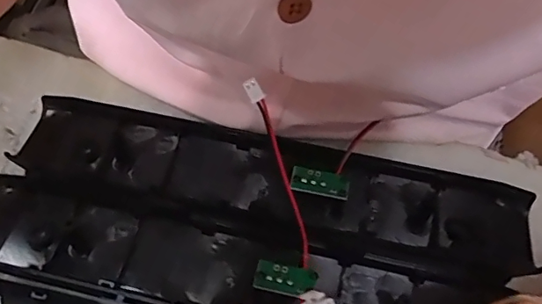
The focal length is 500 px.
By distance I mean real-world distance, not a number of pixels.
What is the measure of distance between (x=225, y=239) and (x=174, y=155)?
2.25 inches

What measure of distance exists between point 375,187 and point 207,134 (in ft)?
0.325

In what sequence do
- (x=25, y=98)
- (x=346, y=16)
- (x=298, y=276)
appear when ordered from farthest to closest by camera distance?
1. (x=25, y=98)
2. (x=298, y=276)
3. (x=346, y=16)

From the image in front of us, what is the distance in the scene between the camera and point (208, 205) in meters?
0.272

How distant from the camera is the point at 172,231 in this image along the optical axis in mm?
268

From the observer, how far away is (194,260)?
10.24 inches

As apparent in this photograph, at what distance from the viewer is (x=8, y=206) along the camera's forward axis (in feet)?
0.885

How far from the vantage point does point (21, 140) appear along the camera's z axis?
0.292 meters

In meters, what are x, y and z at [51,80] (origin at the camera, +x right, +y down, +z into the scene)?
(-0.137, -0.045, 0.308)

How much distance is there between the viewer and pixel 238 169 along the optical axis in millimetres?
276

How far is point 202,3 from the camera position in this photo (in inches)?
7.01

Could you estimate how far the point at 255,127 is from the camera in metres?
0.273

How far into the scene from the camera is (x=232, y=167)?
0.277 m

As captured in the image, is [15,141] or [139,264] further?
[15,141]

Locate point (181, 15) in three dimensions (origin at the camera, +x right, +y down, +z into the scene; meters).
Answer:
(-0.034, -0.052, 0.190)

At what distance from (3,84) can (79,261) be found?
0.125m

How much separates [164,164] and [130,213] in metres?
0.033

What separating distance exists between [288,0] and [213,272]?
150mm

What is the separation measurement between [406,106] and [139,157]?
5.80 inches

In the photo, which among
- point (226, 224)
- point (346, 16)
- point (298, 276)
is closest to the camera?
point (346, 16)

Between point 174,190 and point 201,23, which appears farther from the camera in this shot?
point 174,190

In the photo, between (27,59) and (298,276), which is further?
(27,59)

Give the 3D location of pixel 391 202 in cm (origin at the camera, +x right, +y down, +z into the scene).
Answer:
(6.6, 2.8, 27.9)
